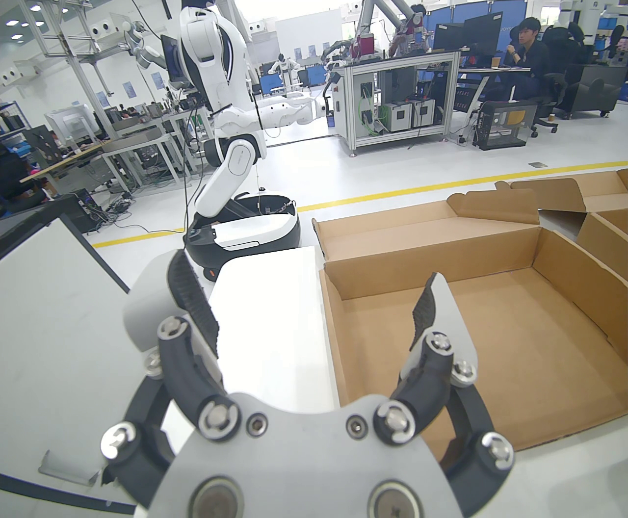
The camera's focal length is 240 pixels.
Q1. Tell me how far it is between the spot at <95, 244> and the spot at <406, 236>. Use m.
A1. Estimated: 3.12 m.

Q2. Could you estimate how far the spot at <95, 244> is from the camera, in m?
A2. 2.38 m.

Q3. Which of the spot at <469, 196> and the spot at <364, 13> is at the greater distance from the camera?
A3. Probably the spot at <364, 13>.

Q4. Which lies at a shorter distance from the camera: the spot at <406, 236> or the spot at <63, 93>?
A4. Going with the spot at <406, 236>.

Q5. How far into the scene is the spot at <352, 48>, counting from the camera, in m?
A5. 2.53 m from the camera.

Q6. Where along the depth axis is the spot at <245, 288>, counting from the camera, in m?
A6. It's 0.41 m away.

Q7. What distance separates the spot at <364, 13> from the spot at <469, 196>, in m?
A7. Somewhere around 3.25 m.

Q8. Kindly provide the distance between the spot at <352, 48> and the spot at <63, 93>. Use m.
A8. Roughly 4.73 m.

